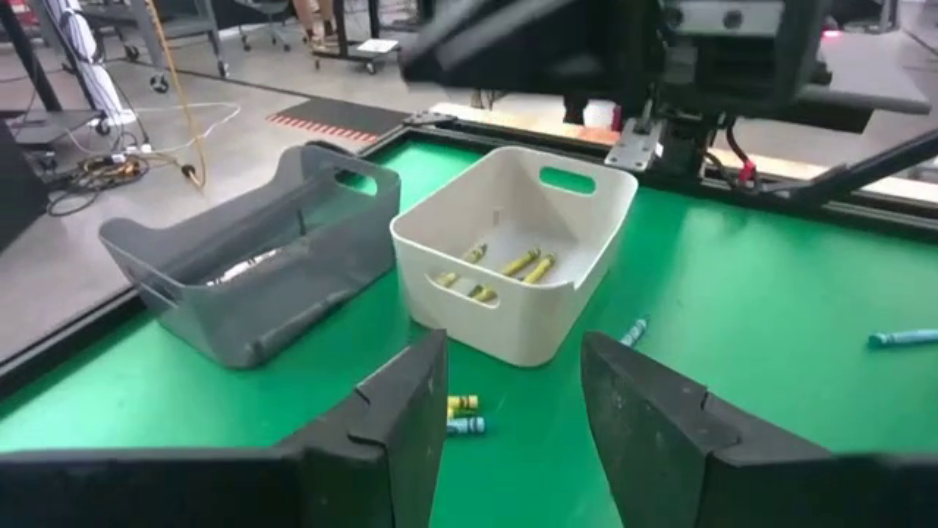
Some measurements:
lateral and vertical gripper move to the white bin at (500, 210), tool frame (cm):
1.6 right, 5.3 down
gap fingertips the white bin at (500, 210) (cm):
37.8
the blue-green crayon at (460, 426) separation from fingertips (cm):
19.9
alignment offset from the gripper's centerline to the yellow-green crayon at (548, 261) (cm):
5.7 right, 8.5 down
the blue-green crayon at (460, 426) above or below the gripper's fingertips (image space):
below
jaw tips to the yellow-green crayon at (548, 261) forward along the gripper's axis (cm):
30.8
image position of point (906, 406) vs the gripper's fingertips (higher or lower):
lower
